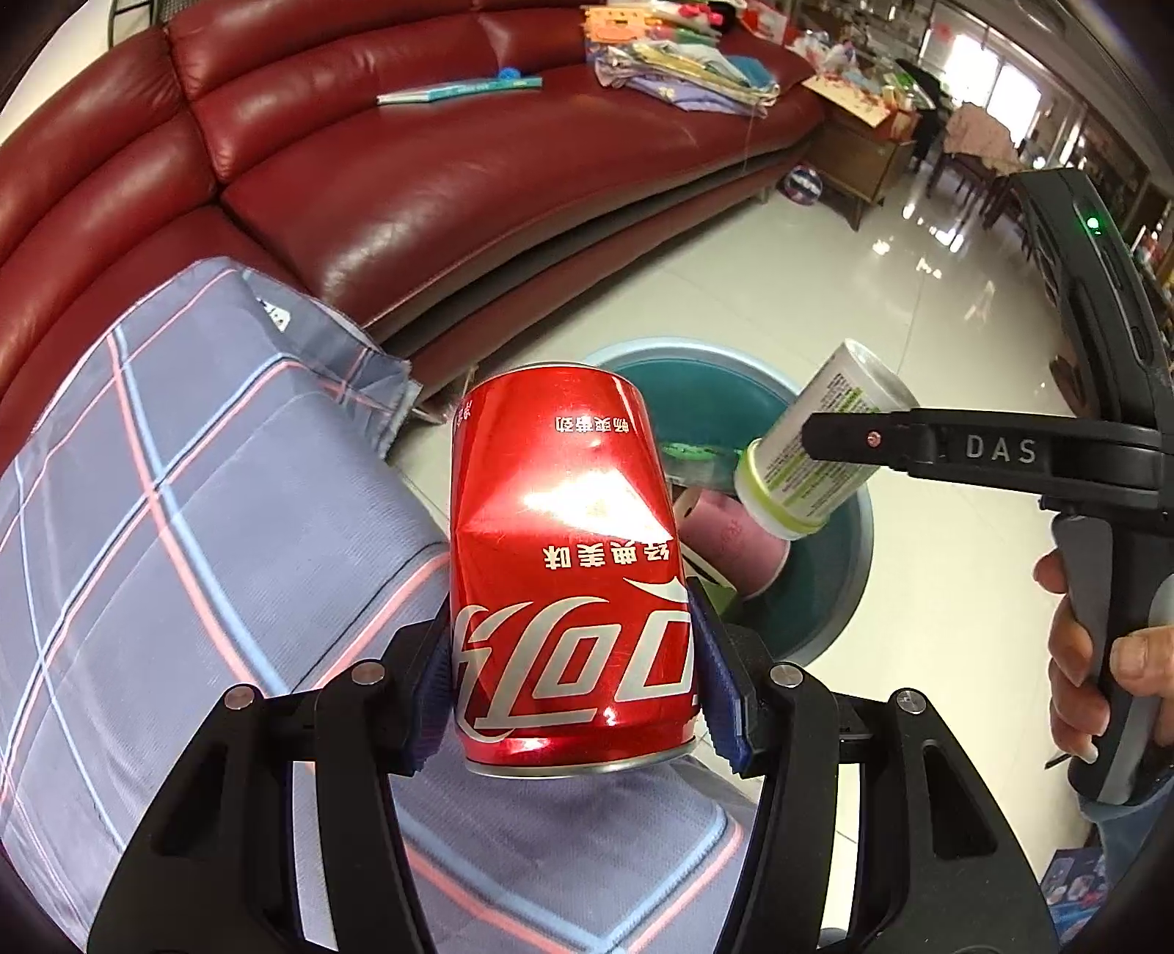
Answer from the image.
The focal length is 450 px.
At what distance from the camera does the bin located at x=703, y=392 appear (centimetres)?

around 33.3 centimetres

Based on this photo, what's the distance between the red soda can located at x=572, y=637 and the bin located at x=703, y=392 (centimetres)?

around 28.8 centimetres

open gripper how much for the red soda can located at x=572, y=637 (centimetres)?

around 4.7 centimetres

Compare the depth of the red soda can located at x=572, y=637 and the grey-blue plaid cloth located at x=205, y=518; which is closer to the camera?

the red soda can

